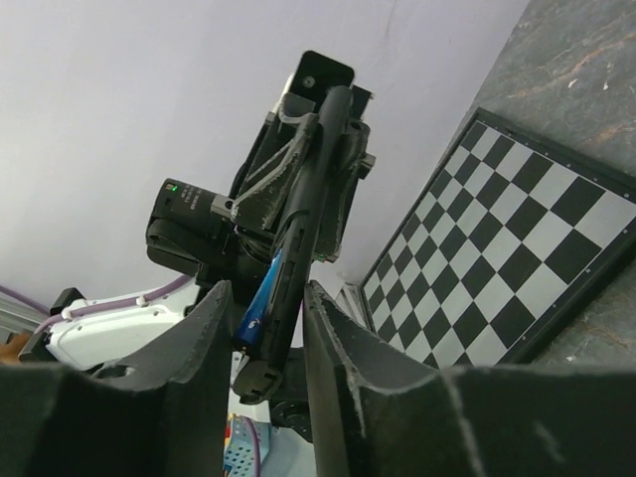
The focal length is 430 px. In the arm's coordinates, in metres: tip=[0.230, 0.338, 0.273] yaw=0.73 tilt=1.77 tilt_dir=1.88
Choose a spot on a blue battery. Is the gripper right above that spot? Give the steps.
Blue battery: pixel (260, 296)
Spot straight below the gripper: (268, 288)
Offset right in the image ≈ -0.001 m
Offset up in the image ≈ -0.007 m
Image right, in the arm's axes = (cos(yaw), sin(yaw)) = (cos(0.73), sin(0.73)) = (0.745, 0.667)
Image up, in the arm's axes = (-sin(yaw), cos(yaw)) = (-0.667, 0.745)
Move = offset right · image right + offset up · image up = -0.001 · (0.745, 0.667) + (-0.007) · (-0.667, 0.745) = (0.004, -0.006) m
Goal = tip + move = (0.230, 0.338) + (0.004, -0.006) = (0.234, 0.332) m
Length of the move = √(0.004² + (-0.006)²) = 0.007 m
Lined up (within 0.02 m)? 0.007 < 0.02, so yes
